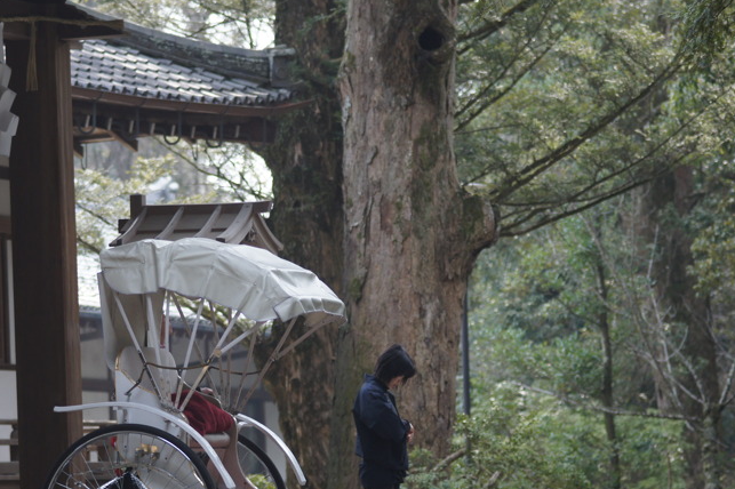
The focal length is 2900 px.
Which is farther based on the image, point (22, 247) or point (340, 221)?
point (340, 221)

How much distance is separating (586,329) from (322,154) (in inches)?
691

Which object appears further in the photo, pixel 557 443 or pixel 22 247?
pixel 557 443

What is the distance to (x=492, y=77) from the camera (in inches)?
1225

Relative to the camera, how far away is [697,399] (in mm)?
41342

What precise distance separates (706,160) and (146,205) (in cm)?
1824

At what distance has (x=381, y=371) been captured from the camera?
17578mm

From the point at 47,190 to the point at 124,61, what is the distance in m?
9.51

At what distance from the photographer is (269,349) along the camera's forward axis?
26988 mm

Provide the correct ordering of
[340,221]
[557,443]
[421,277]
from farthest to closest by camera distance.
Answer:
[557,443] → [340,221] → [421,277]

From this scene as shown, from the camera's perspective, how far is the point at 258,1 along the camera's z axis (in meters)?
41.1

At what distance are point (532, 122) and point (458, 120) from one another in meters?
0.90

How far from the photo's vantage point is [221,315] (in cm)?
3408

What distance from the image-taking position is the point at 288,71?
2958 cm

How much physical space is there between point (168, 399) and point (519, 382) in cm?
3033

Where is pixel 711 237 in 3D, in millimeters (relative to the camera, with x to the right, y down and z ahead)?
(4682, -100, 39597)

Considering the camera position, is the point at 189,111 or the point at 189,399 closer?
the point at 189,399

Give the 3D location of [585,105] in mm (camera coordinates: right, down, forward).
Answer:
(2375, -1511, 31642)

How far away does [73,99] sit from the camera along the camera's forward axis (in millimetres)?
26256

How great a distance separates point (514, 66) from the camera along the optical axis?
31925mm

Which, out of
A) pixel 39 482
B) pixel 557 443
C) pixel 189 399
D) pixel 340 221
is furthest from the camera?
pixel 557 443

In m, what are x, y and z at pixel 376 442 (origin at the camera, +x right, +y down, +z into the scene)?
(0.06, 1.22, 17.77)

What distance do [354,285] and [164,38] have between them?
6280 mm
